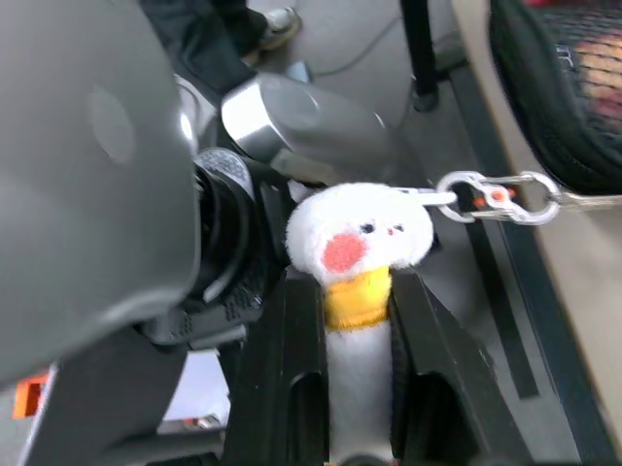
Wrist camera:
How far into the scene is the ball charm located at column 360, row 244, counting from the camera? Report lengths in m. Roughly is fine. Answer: That's 0.08 m.
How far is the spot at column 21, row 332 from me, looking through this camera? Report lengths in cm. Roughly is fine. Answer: Roughly 9 cm from the viewpoint.
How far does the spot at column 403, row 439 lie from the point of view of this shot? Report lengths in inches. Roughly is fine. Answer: It's 3 in away.
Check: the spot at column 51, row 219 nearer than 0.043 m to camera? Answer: no
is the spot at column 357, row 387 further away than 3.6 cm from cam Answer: yes
